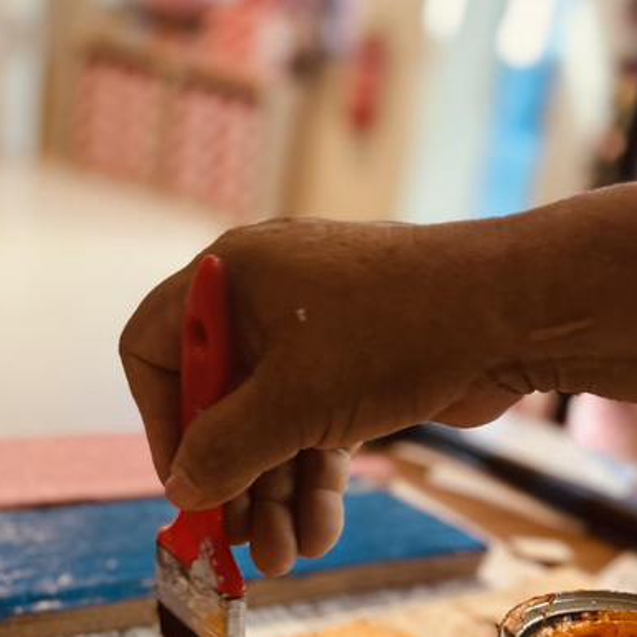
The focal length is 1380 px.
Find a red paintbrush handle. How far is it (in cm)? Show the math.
Pixel: (195, 401)
Edges: (208, 256), (215, 589)
Apparent size = √((215 - 208)² + (589 - 256)²) = 333 px
True size ≈ 11.6 cm
Depth = focal length × true size / apparent size = 1380 × 11.6 / 333 = 48.1 cm
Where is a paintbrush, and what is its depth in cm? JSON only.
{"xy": [203, 533], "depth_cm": 52.8}
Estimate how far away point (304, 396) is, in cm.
45.4
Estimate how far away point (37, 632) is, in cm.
60.7
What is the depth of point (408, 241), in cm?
45.7
